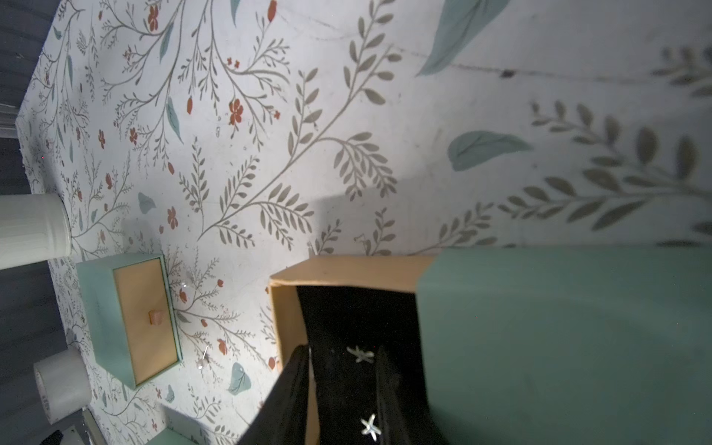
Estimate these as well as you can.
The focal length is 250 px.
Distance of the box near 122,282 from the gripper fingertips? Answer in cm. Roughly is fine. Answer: 19
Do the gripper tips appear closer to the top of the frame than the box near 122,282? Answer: no
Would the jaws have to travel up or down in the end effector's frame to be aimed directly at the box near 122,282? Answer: down
